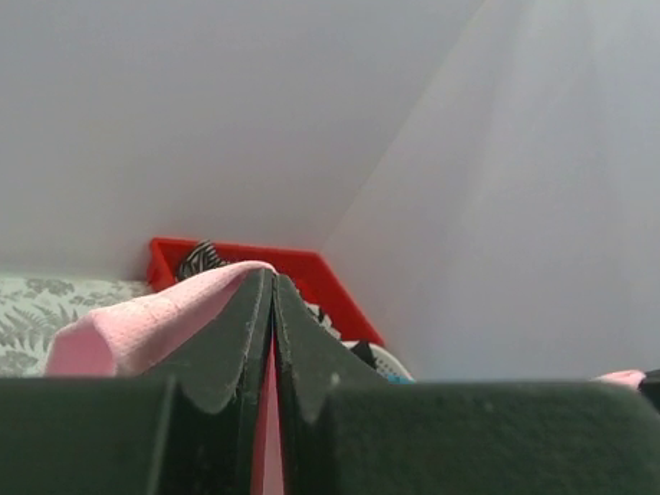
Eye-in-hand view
### Range to the pink cloth located at [156, 318] in cm?
14.7

### How far sideways must you move the gripper to be aligned with the pink cloth located at [156, 318] in cm?
left by 2.9

